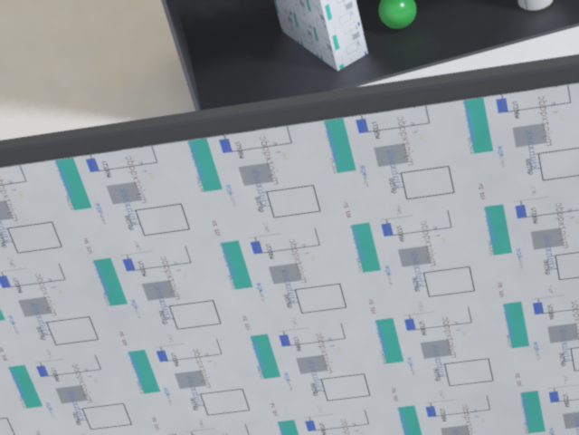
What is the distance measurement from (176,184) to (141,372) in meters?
0.12

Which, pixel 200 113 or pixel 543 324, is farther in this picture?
pixel 543 324

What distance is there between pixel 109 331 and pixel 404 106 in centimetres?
18.4

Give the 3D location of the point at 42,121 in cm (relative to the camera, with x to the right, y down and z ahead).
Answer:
(-37.8, -14.6, 289.0)

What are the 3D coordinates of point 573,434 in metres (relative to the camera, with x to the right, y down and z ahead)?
(0.133, 0.102, 0.886)

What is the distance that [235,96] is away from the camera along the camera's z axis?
9.258ft

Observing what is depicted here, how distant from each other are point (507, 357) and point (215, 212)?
0.506ft

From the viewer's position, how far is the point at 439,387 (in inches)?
34.19

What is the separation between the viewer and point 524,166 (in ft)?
2.56

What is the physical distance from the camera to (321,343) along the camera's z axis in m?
0.85

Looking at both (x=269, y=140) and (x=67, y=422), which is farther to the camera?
(x=67, y=422)

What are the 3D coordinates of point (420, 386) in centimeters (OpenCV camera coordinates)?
(6.0, 7.8, 86.9)

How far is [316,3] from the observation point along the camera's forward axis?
2.75 m

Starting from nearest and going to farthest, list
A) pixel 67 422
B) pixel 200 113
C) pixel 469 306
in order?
1. pixel 200 113
2. pixel 469 306
3. pixel 67 422

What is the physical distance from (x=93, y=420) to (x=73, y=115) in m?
2.02

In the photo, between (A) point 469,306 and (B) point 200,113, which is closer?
(B) point 200,113

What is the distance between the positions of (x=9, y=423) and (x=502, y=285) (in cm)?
24.7

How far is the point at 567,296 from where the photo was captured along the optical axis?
828mm

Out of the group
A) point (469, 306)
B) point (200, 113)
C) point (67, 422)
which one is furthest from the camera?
point (67, 422)

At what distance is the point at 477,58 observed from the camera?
2.77 m

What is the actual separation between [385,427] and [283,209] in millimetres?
142

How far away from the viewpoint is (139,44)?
299.1 centimetres

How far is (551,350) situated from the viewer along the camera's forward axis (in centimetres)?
85.0
